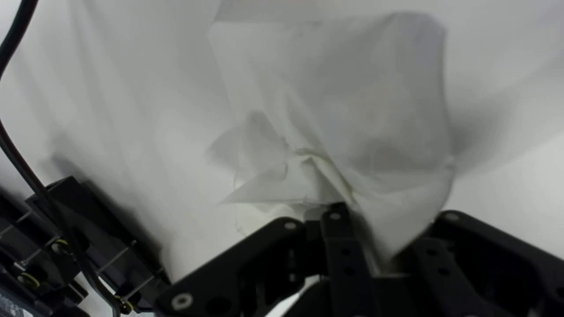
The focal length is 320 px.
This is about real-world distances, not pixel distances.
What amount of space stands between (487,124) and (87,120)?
0.235m

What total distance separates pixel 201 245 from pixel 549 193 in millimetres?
216

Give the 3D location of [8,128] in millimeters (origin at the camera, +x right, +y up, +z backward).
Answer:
(-219, 26, -257)

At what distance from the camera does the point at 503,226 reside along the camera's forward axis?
0.501ft

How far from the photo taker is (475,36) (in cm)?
11.7

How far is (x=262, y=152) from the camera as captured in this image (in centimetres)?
17.1

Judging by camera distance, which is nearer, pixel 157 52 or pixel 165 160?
pixel 157 52

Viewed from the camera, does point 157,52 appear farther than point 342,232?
Yes

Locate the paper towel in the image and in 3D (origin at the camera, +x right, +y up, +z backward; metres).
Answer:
(352, 105), at (0.030, 0.024, -0.144)

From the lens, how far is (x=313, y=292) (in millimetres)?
91

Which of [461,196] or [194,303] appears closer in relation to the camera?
[194,303]

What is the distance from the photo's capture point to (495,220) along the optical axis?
15.3cm

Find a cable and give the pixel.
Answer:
(26, 167)

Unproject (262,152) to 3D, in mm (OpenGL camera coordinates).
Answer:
(-11, 4, -171)

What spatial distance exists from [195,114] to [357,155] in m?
0.095

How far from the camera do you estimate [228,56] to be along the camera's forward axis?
0.156 metres

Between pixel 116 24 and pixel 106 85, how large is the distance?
0.042m

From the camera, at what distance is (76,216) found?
0.236 m

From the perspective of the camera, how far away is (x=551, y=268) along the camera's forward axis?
0.316 feet
